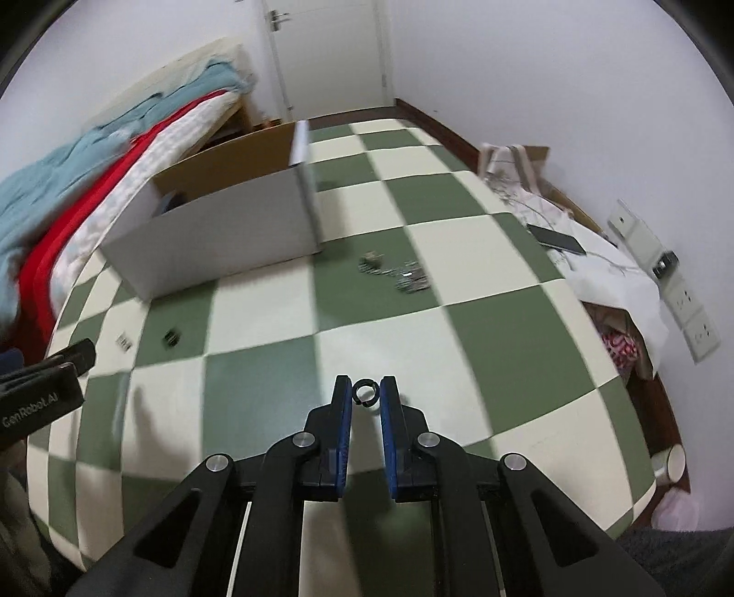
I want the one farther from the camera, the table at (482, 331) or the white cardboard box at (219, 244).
white cardboard box
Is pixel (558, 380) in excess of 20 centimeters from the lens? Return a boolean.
False
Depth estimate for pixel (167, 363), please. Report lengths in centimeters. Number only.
16.1
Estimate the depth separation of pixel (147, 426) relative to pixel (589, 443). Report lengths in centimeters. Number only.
2.9
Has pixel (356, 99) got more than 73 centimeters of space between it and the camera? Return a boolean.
True
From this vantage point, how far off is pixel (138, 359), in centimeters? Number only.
16.4
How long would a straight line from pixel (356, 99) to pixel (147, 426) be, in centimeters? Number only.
245.6
